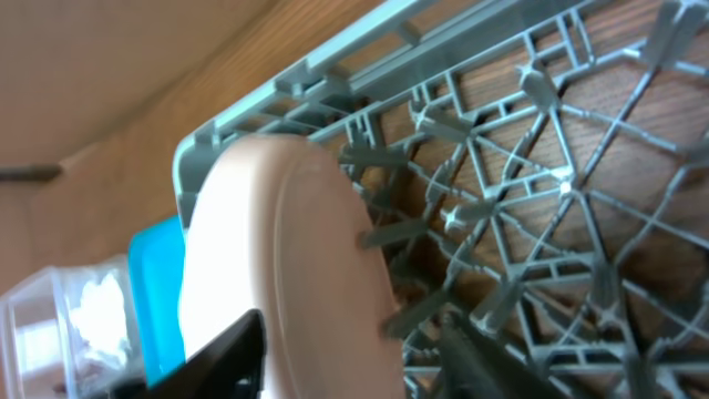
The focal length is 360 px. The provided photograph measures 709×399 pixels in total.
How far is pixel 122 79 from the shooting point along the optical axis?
1.460ft

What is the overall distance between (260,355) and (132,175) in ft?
1.836

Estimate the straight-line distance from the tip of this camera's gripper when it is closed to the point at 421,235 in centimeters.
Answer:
17.7

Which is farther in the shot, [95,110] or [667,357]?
[95,110]

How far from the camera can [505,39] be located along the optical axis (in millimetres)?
216

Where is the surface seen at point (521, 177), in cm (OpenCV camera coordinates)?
(10.6, -1.2, 22.4)

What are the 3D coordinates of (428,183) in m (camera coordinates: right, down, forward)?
(0.056, -0.011, 0.262)

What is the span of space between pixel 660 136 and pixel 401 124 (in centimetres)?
15.3

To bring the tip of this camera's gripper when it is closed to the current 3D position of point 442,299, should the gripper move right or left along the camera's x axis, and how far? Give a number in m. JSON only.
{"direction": "right", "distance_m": 0.064}

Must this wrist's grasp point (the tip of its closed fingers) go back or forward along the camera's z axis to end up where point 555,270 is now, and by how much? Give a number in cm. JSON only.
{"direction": "forward", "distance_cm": 12.1}

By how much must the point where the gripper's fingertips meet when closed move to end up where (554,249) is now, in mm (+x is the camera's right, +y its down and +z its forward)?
(123, -3, 121)

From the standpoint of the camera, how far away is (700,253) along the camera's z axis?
7.16 inches

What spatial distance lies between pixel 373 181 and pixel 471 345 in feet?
0.713

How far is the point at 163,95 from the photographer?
1.633 ft

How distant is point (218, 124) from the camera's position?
26.0 cm

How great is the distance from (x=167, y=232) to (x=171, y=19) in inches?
10.65

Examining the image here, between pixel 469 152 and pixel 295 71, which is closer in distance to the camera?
pixel 295 71

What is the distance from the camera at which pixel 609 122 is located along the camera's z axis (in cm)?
19.9

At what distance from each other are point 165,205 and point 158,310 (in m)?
0.156

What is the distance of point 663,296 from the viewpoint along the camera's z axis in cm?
19.0

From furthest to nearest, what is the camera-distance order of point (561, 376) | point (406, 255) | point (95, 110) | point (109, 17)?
1. point (95, 110)
2. point (109, 17)
3. point (406, 255)
4. point (561, 376)

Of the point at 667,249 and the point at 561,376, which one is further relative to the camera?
the point at 561,376

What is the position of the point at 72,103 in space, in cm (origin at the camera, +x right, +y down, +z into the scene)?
(-37.7, -12.7, 48.1)

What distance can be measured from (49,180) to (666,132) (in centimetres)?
100.7

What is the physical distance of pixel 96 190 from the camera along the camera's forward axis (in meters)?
0.630

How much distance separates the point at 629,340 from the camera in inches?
7.71

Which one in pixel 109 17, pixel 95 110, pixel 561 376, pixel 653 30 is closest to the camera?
pixel 653 30
